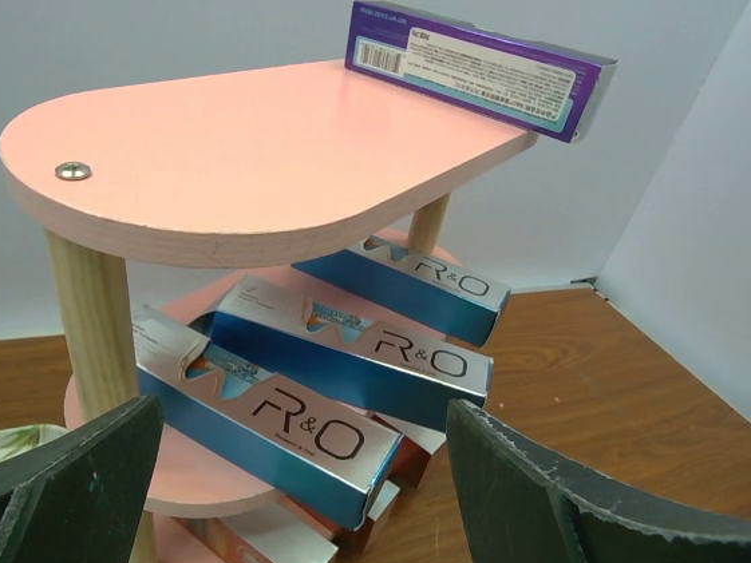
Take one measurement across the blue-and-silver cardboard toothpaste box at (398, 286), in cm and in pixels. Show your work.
Real size ≈ 5.1 cm
Edge pixels: (389, 308), (413, 253)
Size in pixels = √((413 − 389)² + (308 − 253)²) = 60 px
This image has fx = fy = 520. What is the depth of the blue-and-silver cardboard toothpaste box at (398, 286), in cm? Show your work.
Distance from the camera = focal length × real size ÷ size in pixels = 520 × 5.1 ÷ 60 = 44.2 cm
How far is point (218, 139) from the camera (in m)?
0.251
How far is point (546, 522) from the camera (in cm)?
8.2
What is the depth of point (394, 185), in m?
0.236
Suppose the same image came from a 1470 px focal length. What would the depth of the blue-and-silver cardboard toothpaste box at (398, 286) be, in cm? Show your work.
Distance from the camera = focal length × real size ÷ size in pixels = 1470 × 5.1 ÷ 60 = 124.9 cm
